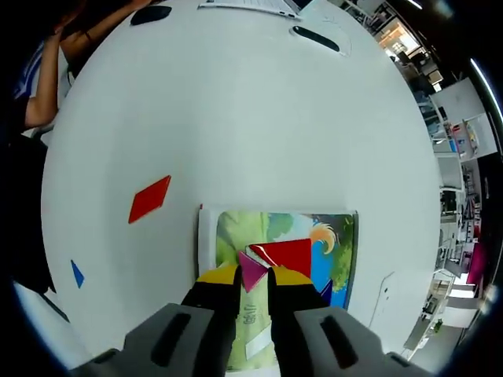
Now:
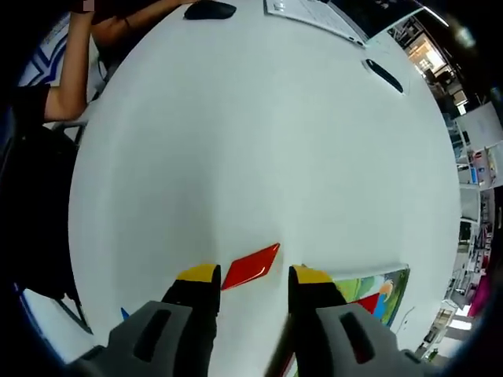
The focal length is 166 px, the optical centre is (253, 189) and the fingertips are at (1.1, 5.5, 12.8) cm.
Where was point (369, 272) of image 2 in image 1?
[289, 212]
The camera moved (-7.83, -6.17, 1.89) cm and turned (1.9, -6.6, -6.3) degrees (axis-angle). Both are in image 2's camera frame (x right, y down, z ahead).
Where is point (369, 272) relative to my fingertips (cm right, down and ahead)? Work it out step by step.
Same point in image 1: (289, 212)
Lens distortion: too large to triangulate
Depth by eye ≈ 13.9 cm
Right of the camera ≈ 13.4 cm
Down from the camera ≈ 9.5 cm
From the fingertips = (right, down, depth) − fingertips = (13.4, 9.5, 13.9) − (1.1, 5.5, 12.8) = (12.3, 4.0, 1.1) cm
Is that point where the fingertips would close? no
